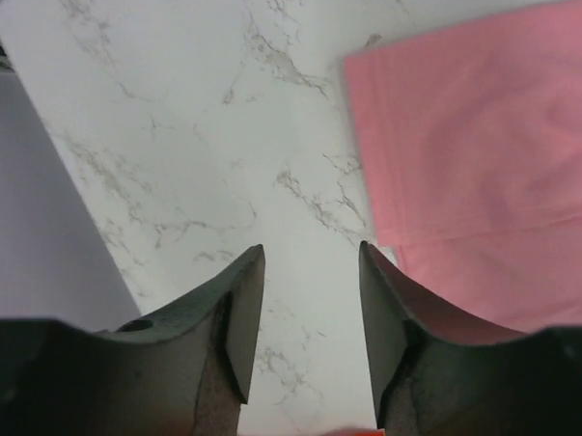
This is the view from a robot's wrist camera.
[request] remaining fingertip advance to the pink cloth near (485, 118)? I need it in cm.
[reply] About 11 cm.
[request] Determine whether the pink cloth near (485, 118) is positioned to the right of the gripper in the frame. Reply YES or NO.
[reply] YES.
